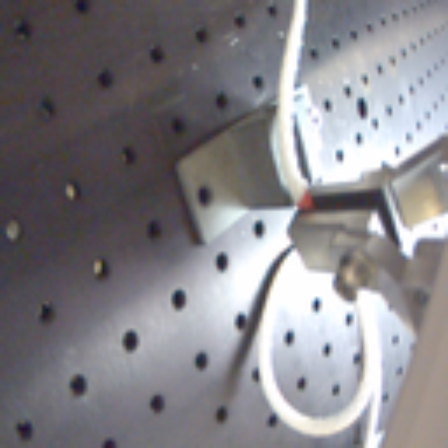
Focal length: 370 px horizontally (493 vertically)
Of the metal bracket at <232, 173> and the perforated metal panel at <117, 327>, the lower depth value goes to the perforated metal panel.
